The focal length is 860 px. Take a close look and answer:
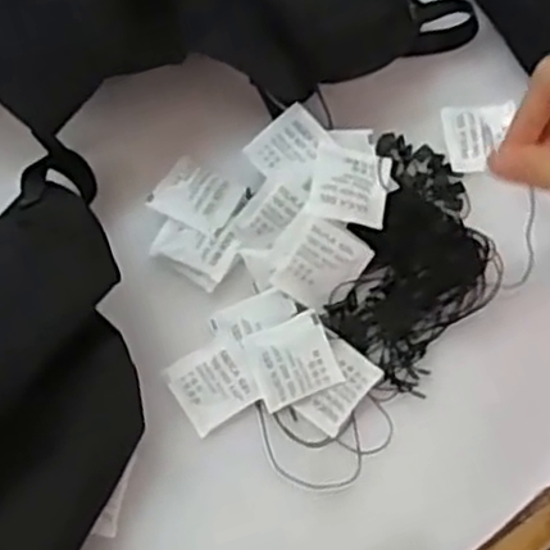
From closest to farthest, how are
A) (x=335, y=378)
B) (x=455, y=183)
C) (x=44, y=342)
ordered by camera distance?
(x=44, y=342)
(x=335, y=378)
(x=455, y=183)

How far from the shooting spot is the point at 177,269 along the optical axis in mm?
449

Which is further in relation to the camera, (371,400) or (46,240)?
(371,400)

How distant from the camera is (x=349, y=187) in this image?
0.442m

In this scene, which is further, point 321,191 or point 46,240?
point 321,191

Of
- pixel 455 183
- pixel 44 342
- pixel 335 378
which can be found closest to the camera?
pixel 44 342

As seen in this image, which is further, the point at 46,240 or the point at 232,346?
the point at 232,346

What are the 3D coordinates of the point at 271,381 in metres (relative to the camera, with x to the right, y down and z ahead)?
(-0.002, 0.053, 0.429)

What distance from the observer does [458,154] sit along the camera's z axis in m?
0.472

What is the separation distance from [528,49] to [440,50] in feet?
0.157

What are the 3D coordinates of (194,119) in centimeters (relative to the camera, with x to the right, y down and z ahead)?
(-4.5, -8.7, 48.3)

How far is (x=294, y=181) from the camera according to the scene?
44.4cm

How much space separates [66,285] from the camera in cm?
39.2

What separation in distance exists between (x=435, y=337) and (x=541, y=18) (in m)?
0.181

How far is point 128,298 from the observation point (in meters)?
0.446

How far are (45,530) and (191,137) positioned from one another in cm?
22.3

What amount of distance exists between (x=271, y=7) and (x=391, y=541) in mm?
263

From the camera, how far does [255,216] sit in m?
0.448

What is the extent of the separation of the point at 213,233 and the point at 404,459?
0.150m

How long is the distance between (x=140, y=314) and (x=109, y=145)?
3.83 inches

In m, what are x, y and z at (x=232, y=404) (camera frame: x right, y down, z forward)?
(-0.021, 0.065, 0.426)

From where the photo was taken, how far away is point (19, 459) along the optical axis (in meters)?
0.371

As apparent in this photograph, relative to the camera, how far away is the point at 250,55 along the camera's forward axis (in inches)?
17.49
